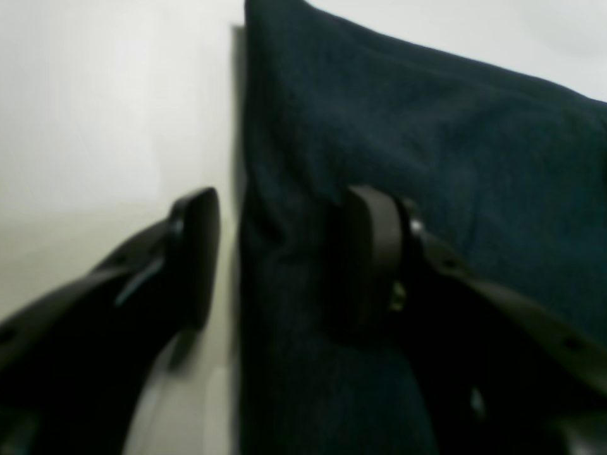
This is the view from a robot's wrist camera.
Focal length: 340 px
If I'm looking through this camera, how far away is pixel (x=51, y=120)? 9.9 cm.
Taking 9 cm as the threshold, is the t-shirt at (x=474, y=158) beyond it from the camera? Yes.
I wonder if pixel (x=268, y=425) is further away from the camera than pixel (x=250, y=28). No.
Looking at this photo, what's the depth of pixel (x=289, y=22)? 12.8 cm.
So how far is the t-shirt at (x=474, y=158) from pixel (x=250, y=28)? 10.9 cm.
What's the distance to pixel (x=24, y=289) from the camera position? 9.1 cm.
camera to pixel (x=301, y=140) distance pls 11.7 cm.
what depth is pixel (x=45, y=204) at 9.6 cm.
